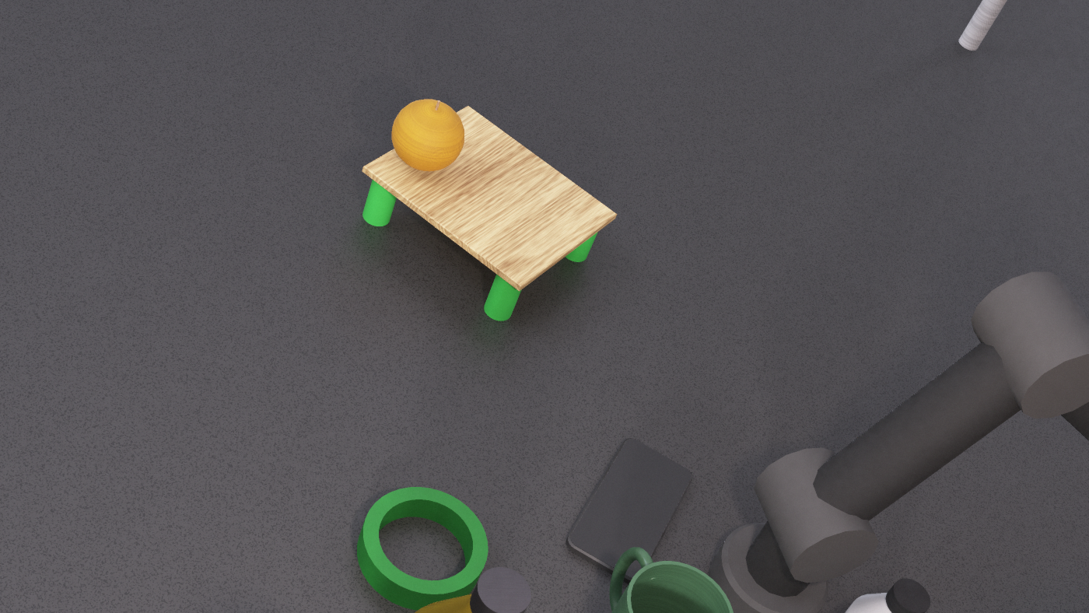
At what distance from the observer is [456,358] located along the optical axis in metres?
1.33

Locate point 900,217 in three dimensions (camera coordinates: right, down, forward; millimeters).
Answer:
(409, -102, 1687)

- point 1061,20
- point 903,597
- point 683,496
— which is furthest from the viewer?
point 1061,20

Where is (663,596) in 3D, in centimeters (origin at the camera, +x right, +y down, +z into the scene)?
(9.1, 22.2, 112.3)

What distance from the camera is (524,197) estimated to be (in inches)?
55.81

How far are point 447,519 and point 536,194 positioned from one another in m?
0.38

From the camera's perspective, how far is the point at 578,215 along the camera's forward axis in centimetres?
142.2

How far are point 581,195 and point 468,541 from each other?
413mm

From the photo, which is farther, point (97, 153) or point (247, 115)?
point (247, 115)

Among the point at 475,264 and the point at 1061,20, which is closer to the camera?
the point at 475,264

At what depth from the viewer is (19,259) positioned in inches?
49.51

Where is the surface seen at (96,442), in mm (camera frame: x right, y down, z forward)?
(-351, 107, 1153)

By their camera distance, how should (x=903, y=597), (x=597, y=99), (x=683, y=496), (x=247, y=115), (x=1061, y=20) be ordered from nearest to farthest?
(x=903, y=597), (x=683, y=496), (x=247, y=115), (x=597, y=99), (x=1061, y=20)

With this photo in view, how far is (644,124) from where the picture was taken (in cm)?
166.4

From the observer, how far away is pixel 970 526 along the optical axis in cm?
137.5

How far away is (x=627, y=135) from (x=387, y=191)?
358 millimetres

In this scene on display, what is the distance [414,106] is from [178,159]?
9.25 inches

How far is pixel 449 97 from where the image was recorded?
159.2 centimetres

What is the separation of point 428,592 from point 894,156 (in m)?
0.92

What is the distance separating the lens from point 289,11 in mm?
1614

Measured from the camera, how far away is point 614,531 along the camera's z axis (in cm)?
123.4

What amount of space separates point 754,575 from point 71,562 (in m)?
0.54

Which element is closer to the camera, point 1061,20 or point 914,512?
point 914,512
